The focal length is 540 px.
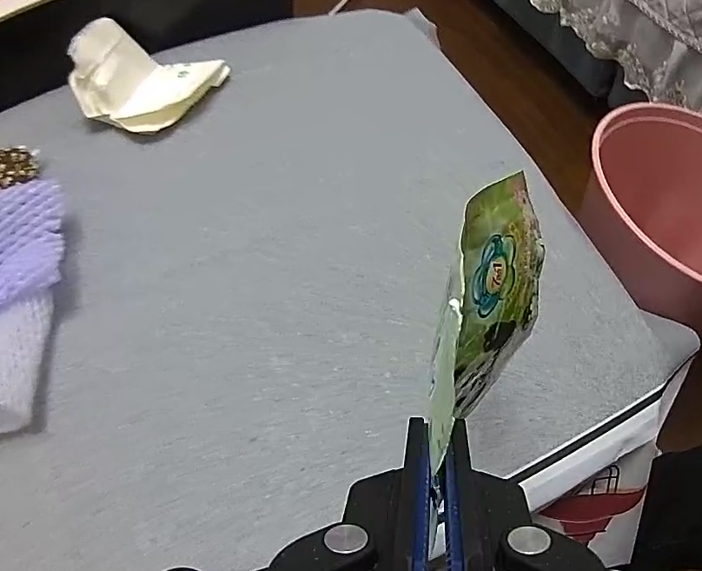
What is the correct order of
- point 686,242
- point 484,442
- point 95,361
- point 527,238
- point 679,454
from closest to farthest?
point 527,238 → point 484,442 → point 95,361 → point 679,454 → point 686,242

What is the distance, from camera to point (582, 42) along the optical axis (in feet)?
2.592

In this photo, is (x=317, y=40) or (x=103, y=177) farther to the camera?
(x=317, y=40)

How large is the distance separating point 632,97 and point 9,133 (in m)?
0.851

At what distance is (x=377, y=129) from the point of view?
0.396m

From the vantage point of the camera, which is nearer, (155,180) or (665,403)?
(665,403)

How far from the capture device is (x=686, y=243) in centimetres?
57.2

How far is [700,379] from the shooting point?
586 mm

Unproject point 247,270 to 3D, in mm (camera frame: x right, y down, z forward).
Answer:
(-64, -9, 326)

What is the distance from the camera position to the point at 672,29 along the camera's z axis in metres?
0.588

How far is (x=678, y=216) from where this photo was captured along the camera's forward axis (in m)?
0.566

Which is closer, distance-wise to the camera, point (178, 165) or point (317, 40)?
point (178, 165)

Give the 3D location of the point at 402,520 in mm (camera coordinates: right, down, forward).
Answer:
(8, 40, 85)

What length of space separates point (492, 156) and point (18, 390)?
1.157 ft

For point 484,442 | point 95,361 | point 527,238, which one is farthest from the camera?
point 95,361

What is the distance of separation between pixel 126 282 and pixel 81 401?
83 millimetres

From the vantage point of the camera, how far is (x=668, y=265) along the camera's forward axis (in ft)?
1.196

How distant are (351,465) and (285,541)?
2.05 inches

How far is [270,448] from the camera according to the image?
26.6 centimetres

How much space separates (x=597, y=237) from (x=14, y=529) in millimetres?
499

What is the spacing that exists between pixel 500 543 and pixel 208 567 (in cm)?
20.8

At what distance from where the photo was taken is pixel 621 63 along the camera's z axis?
0.731 m

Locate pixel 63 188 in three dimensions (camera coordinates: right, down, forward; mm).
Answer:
(-228, -76, 372)
